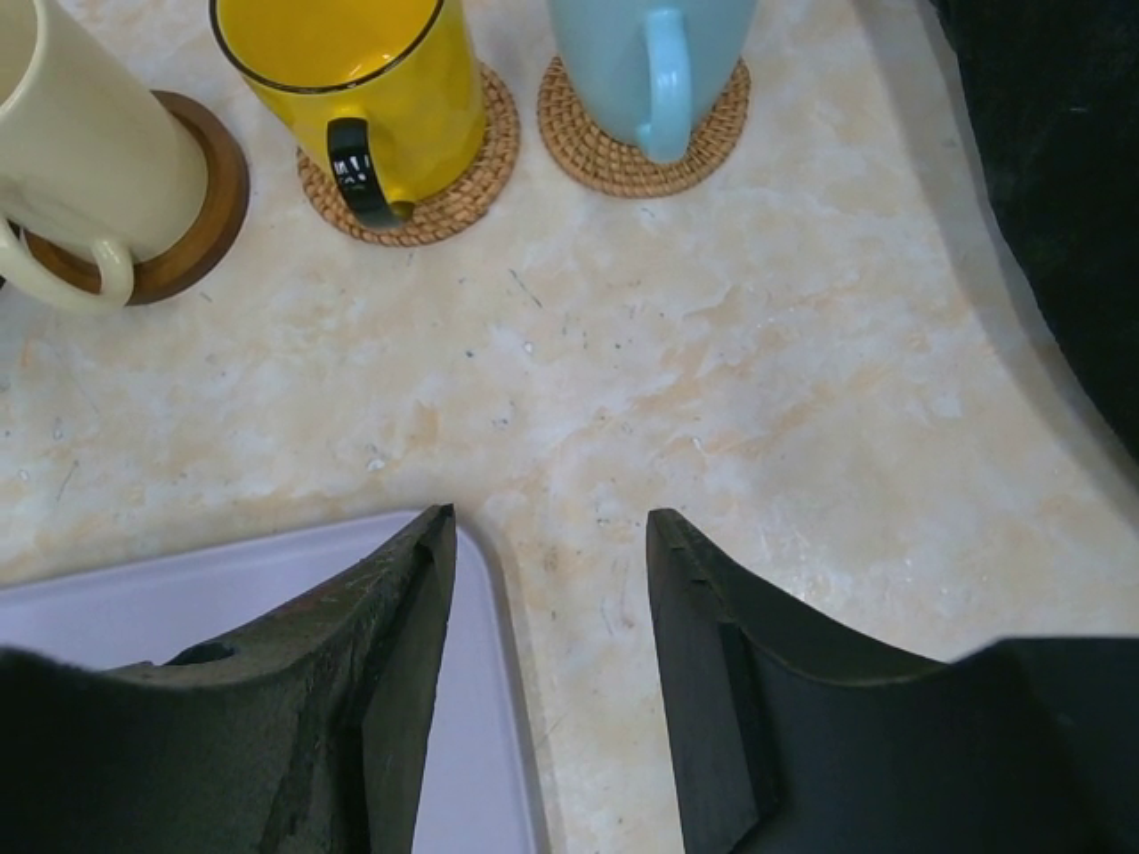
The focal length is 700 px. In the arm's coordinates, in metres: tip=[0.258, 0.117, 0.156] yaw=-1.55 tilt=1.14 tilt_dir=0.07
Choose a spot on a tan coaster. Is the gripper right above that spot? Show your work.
Tan coaster: at (611, 168)
Going straight down, the gripper lands at: (599, 572)
Error right in the image ≈ 0.010 m
Error up in the image ≈ 0.180 m
Image right, in the arm's axes = (cos(yaw), sin(yaw)) = (cos(-1.55), sin(-1.55)) = (0.021, -1.000)
Image up, in the arm's axes = (-sin(yaw), cos(yaw)) = (1.000, 0.021)
Move = error right × image right + error up × image up = 0.010 × (0.021, -1.000) + 0.180 × (1.000, 0.021) = (0.180, -0.006) m
Goal = tip + move = (0.258, 0.117) + (0.180, -0.006) = (0.438, 0.111) m
Distance to move = √(0.180² + (-0.006)²) = 0.180 m
Lined up (within 0.02 m)? 0.180 ≥ 0.02, so no
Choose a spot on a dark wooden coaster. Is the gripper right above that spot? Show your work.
Dark wooden coaster: at (168, 274)
Going straight down, the gripper lands at: (599, 572)
Error right in the image ≈ -0.196 m
Error up in the image ≈ 0.135 m
Image right, in the arm's axes = (cos(yaw), sin(yaw)) = (cos(-1.55), sin(-1.55)) = (0.021, -1.000)
Image up, in the arm's axes = (-sin(yaw), cos(yaw)) = (1.000, 0.021)
Move = error right × image right + error up × image up = -0.196 × (0.021, -1.000) + 0.135 × (1.000, 0.021) = (0.131, 0.199) m
Goal = tip + move = (0.258, 0.117) + (0.131, 0.199) = (0.389, 0.316) m
Distance to move = √(0.131² + 0.199²) = 0.238 m
Lined up (within 0.02 m)? 0.238 ≥ 0.02, so no
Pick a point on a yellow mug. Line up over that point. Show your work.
Yellow mug: at (374, 80)
Going straight down, the gripper lands at: (599, 572)
Error right in the image ≈ -0.067 m
Error up in the image ≈ 0.158 m
Image right, in the arm's axes = (cos(yaw), sin(yaw)) = (cos(-1.55), sin(-1.55)) = (0.021, -1.000)
Image up, in the arm's axes = (-sin(yaw), cos(yaw)) = (1.000, 0.021)
Move = error right × image right + error up × image up = -0.067 × (0.021, -1.000) + 0.158 × (1.000, 0.021) = (0.157, 0.070) m
Goal = tip + move = (0.258, 0.117) + (0.157, 0.070) = (0.415, 0.187) m
Distance to move = √(0.157² + 0.070²) = 0.172 m
Lined up before the move (within 0.02 m)? 0.172 ≥ 0.02, so no
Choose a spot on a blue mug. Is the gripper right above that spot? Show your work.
Blue mug: at (618, 70)
Going straight down, the gripper lands at: (599, 572)
Error right in the image ≈ 0.016 m
Error up in the image ≈ 0.174 m
Image right, in the arm's axes = (cos(yaw), sin(yaw)) = (cos(-1.55), sin(-1.55)) = (0.021, -1.000)
Image up, in the arm's axes = (-sin(yaw), cos(yaw)) = (1.000, 0.021)
Move = error right × image right + error up × image up = 0.016 × (0.021, -1.000) + 0.174 × (1.000, 0.021) = (0.174, -0.012) m
Goal = tip + move = (0.258, 0.117) + (0.174, -0.012) = (0.432, 0.105) m
Distance to move = √(0.174² + (-0.012)²) = 0.174 m
Lined up (within 0.02 m)? 0.174 ≥ 0.02, so no
